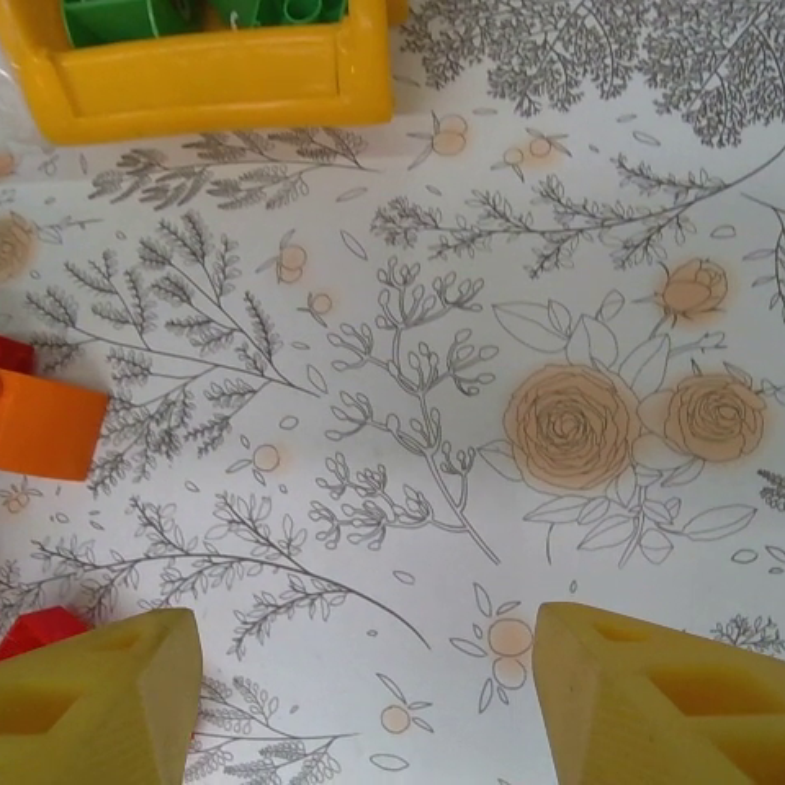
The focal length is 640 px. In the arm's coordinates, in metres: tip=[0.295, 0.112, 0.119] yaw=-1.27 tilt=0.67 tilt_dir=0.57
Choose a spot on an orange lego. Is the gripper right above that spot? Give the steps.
Orange lego: at (25, 424)
Where the gripper would land: (438, 577)
Error right in the image ≈ -0.127 m
Error up in the image ≈ 0.050 m
Image right, in the arm's axes = (cos(yaw), sin(yaw)) = (cos(-1.27), sin(-1.27)) = (0.296, -0.955)
Image up, in the arm's axes = (-sin(yaw), cos(yaw)) = (0.955, 0.296)
Move = error right × image right + error up × image up = -0.127 × (0.296, -0.955) + 0.050 × (0.955, 0.296) = (0.010, 0.136) m
New position = tip + move = (0.295, 0.112) + (0.010, 0.136) = (0.305, 0.248) m
Length of the move = √(0.010² + 0.136²) = 0.136 m
Lined up (within 0.02 m)? 0.136 ≥ 0.02, so no
